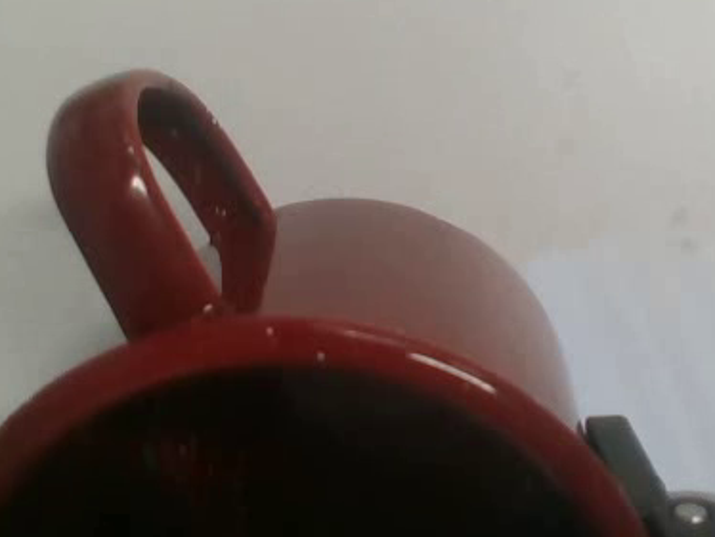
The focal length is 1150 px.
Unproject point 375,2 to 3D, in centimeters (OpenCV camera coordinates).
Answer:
(0.4, -5.9, 26.0)

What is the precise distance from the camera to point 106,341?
266 mm

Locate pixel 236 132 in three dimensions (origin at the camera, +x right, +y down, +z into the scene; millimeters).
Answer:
(-27, -31, 262)

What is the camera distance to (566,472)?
13.0 cm

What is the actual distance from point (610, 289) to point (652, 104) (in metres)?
0.04

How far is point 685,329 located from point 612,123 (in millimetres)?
50

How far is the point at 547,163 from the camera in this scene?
261mm

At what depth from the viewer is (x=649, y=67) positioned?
259 mm

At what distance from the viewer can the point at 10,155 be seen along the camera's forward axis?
0.26 metres

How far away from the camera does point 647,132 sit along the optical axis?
0.854ft

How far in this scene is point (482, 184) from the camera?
26.2 cm

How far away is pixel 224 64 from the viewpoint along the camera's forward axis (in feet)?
0.86

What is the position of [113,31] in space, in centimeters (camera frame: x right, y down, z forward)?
(-5.4, -5.3, 26.1)

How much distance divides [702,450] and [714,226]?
5.1 centimetres

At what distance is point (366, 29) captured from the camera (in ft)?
0.85

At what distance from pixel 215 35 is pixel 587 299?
0.338ft

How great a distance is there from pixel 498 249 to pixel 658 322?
40mm
